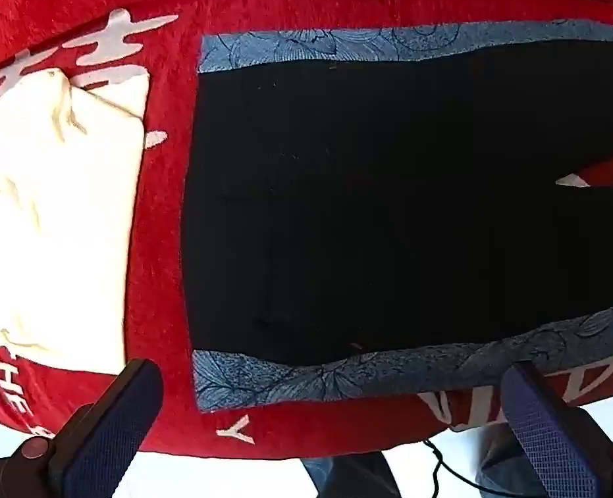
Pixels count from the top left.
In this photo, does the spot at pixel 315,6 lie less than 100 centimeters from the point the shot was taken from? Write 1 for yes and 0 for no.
1

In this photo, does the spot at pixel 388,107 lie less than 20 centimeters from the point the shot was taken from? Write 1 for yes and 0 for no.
0

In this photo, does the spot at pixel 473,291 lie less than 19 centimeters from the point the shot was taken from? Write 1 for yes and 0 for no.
0

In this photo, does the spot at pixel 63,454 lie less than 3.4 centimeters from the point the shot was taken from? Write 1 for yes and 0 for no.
0

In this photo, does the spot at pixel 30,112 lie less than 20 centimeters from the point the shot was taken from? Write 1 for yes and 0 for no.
0

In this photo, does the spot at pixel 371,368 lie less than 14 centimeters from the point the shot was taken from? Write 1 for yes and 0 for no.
0

